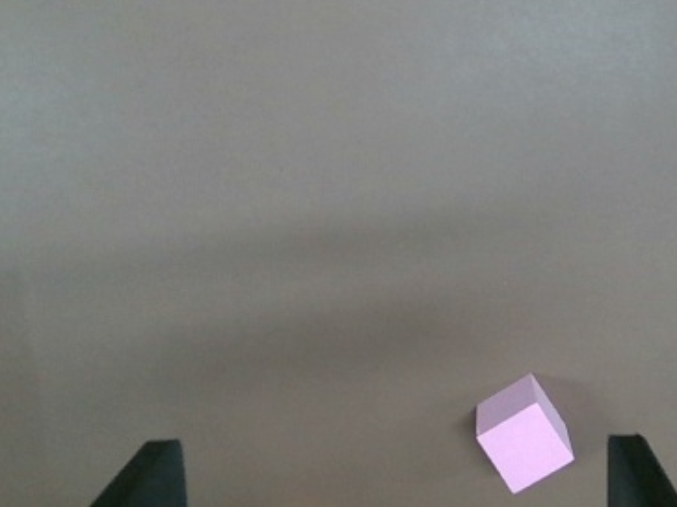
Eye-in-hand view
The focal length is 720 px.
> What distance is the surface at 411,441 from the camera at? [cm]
In camera coordinates, the surface at 411,441 has a depth of 67.8 cm.
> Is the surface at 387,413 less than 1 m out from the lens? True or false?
true
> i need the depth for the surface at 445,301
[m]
The range from the camera to the surface at 445,301 is 0.646 m.
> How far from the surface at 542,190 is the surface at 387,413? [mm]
As the crow flies, the surface at 387,413 to the surface at 542,190 is 248 mm.
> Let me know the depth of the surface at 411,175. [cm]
The estimated depth of the surface at 411,175 from the camera is 62.8 cm.
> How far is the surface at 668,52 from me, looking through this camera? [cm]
The camera sees the surface at 668,52 at a depth of 56.5 cm.
